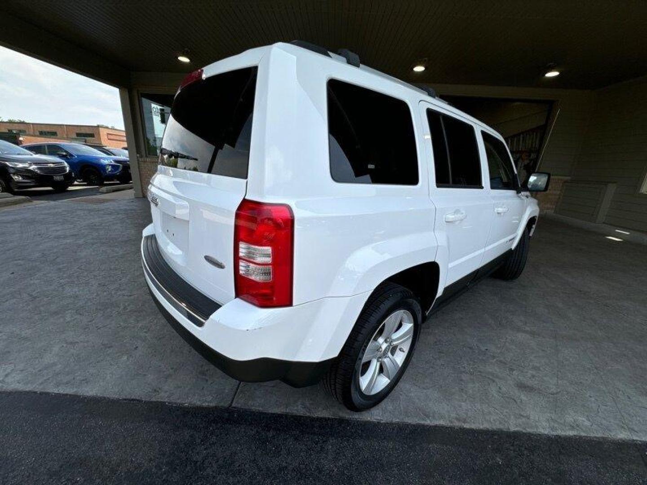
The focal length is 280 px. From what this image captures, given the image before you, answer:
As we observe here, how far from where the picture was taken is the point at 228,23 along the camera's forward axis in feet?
17.5

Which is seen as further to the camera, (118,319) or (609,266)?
(609,266)

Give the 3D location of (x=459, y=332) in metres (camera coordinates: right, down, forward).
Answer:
(1.27, 0.84, 2.60)

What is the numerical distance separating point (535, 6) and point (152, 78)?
31.5 ft

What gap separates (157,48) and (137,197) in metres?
4.70

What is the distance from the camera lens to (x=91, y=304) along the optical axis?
278 centimetres

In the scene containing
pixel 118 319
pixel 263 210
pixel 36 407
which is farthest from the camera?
pixel 118 319

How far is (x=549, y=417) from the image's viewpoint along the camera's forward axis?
1.76 meters

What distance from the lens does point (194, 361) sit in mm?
2084

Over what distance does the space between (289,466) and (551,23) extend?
7.07 metres

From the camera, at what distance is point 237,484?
133 cm

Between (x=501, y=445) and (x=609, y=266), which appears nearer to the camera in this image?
(x=501, y=445)

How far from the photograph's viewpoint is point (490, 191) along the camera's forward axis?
249cm

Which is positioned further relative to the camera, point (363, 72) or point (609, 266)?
point (609, 266)

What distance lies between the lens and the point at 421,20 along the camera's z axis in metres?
4.86

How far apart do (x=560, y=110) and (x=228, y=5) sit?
9.42 meters

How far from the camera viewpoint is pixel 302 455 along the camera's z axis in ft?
4.84

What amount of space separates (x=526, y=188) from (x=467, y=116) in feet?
5.93

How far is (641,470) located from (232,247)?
240 cm

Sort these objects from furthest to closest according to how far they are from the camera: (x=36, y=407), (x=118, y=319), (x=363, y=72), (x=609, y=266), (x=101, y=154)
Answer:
(x=101, y=154) > (x=609, y=266) > (x=118, y=319) > (x=36, y=407) > (x=363, y=72)

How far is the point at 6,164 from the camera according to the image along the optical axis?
8.23m

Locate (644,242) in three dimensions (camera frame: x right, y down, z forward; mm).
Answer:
(7191, 5, 6242)

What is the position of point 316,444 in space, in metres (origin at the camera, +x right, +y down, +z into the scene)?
(-0.04, 1.12, 1.54)
